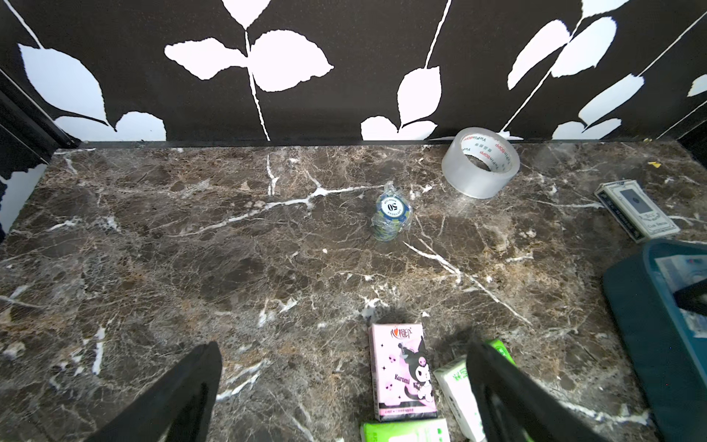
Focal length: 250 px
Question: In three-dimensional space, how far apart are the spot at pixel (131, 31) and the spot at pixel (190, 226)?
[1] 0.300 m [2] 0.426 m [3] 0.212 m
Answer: 3

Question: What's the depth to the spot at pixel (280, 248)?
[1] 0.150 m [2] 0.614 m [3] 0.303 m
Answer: 3

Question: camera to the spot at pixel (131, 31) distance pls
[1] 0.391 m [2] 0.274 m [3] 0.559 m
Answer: 2

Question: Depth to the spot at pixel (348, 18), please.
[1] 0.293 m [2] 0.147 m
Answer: 1

